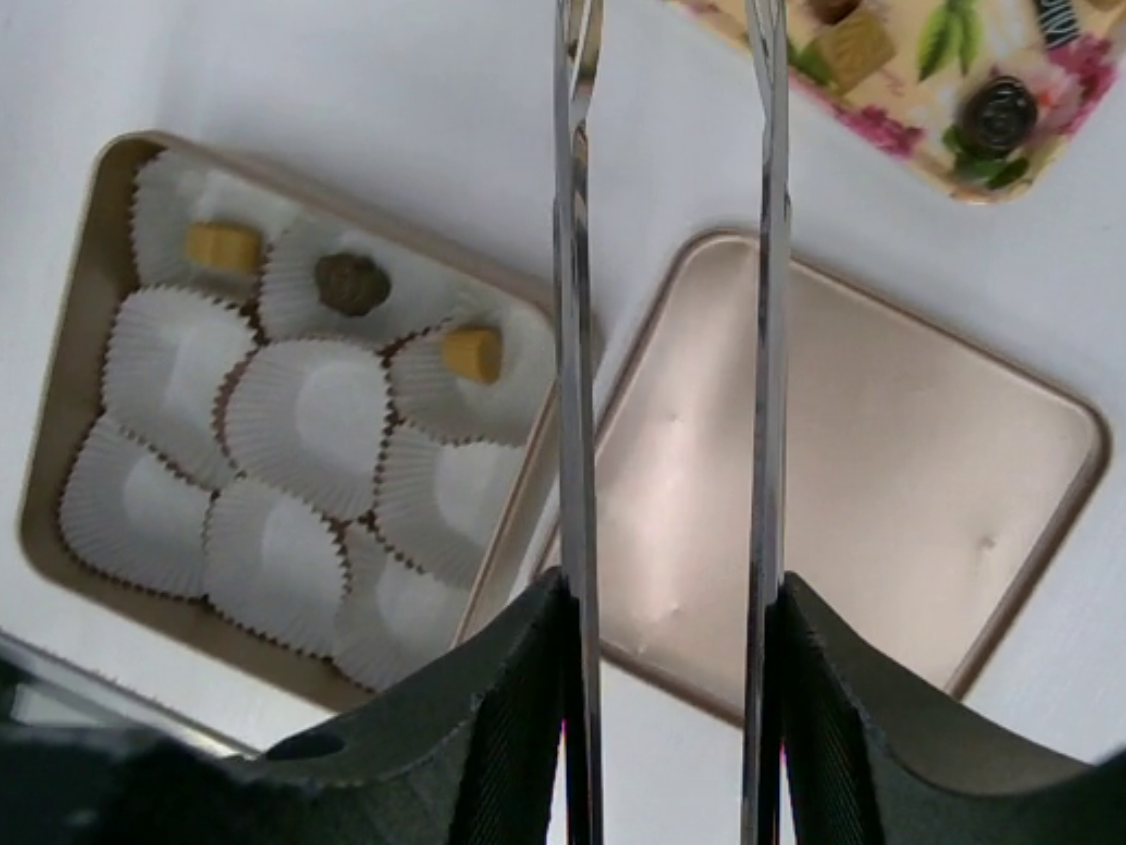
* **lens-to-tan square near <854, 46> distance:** 29.4 centimeters
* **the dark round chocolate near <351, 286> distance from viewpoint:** 33.6 centimeters
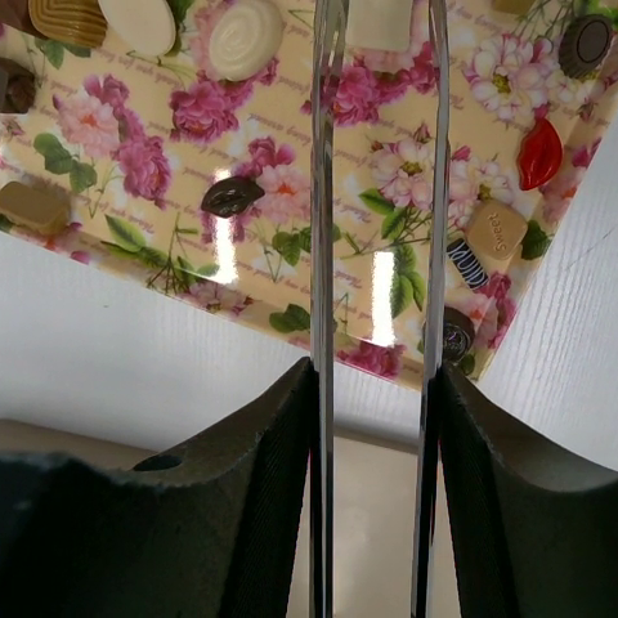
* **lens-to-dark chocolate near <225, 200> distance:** 25.1 centimeters
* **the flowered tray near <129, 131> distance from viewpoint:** 25.3 centimeters
